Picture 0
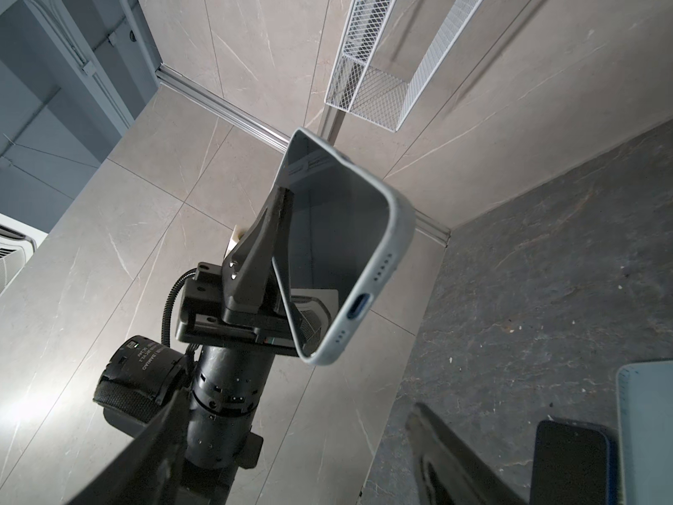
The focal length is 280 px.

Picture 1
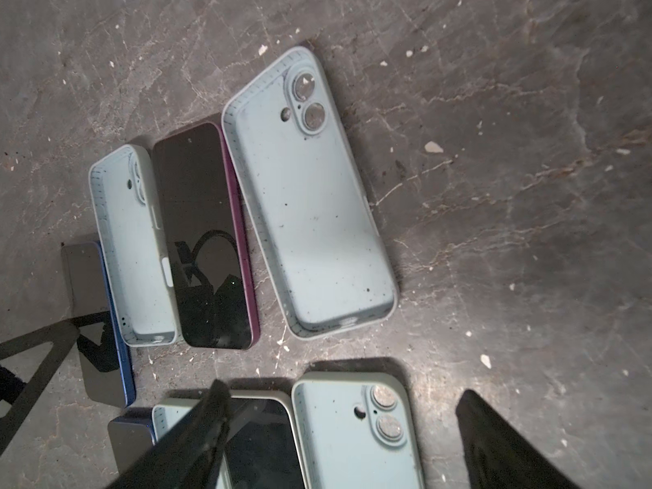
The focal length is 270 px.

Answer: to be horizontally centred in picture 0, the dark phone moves left.
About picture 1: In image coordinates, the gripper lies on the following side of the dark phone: right.
